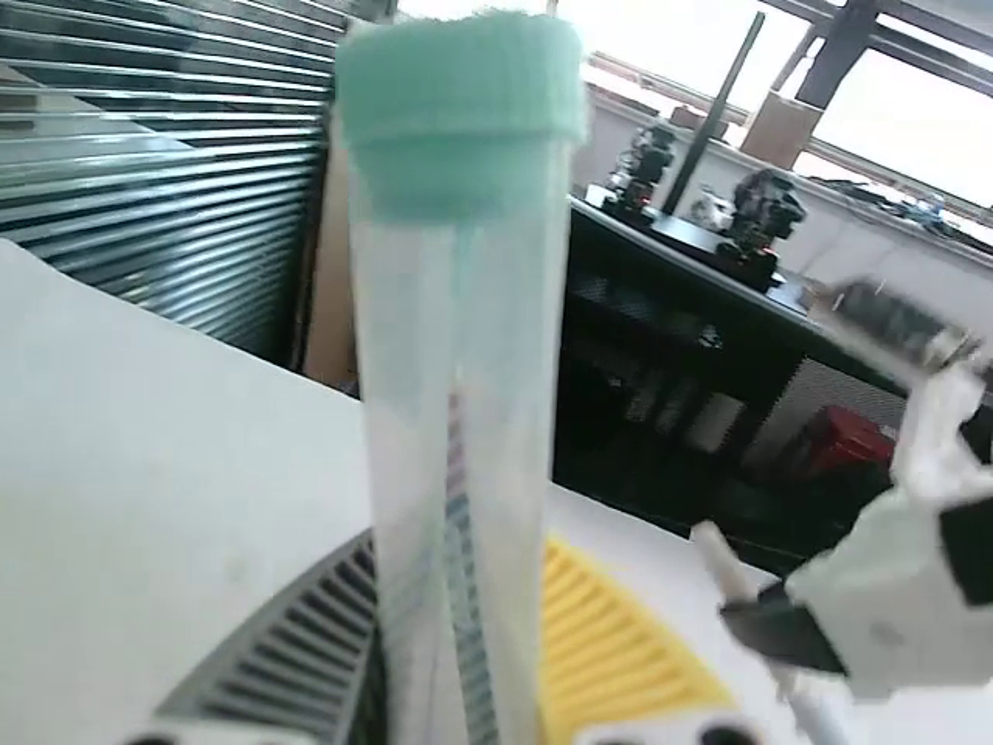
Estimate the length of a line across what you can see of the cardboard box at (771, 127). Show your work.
True size ≈ 15.9 cm
Opposite edges: (753, 119), (807, 142)
Apparent size = √((807 - 753)² + (142 - 119)²) = 59 px
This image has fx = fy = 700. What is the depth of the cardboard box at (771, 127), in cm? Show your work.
Distance = focal length × true size / apparent size = 700 × 15.9 / 59 = 188.6 cm
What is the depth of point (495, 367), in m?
0.11
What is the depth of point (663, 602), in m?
0.49
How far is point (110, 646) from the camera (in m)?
0.33
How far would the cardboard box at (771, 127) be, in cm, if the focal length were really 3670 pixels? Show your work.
Distance = focal length × true size / apparent size = 3670 × 15.9 / 59 = 989.0 cm
